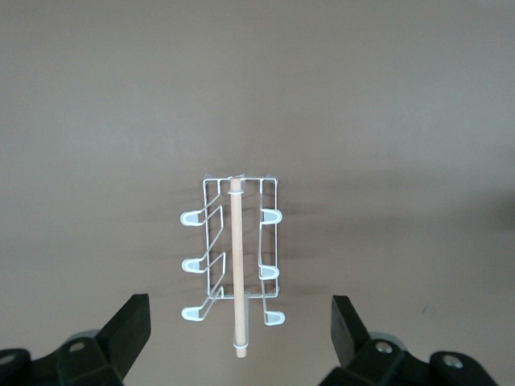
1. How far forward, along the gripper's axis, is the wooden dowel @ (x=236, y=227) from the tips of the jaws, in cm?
24.0 centimeters.
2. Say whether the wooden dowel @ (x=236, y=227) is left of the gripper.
yep
